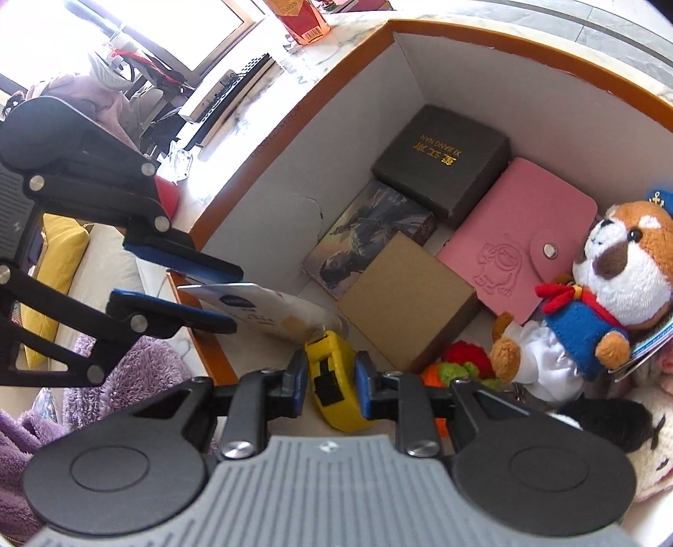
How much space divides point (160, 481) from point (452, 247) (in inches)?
7.44

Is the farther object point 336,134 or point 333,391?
point 336,134

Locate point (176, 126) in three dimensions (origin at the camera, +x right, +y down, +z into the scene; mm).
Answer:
(-508, -513, 854)

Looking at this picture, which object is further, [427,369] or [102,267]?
[102,267]

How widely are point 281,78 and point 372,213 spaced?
13.79 inches

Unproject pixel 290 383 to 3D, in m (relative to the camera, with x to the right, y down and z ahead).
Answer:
(-0.013, 0.033, 0.099)

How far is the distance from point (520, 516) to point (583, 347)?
10.4cm

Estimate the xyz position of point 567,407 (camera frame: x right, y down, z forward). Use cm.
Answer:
(10.7, 5.6, 10.5)

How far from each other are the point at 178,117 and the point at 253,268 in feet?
3.066

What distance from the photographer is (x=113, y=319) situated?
9.8cm

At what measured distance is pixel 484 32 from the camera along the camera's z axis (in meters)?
0.106

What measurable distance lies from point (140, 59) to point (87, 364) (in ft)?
5.472

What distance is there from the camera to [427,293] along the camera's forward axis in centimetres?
15.9

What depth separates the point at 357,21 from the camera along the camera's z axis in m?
0.379

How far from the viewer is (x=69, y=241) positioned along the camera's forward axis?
0.633m

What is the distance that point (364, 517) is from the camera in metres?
0.037

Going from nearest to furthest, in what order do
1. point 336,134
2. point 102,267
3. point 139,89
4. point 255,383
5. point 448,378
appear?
point 255,383
point 448,378
point 336,134
point 102,267
point 139,89

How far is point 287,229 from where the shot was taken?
0.208 m

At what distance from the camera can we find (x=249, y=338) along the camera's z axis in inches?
6.71

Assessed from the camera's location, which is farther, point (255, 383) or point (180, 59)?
point (180, 59)

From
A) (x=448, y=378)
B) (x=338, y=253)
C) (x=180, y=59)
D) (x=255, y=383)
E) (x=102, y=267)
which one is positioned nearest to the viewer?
(x=255, y=383)

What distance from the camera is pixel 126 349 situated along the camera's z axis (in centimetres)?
10.4

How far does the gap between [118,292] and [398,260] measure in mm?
140
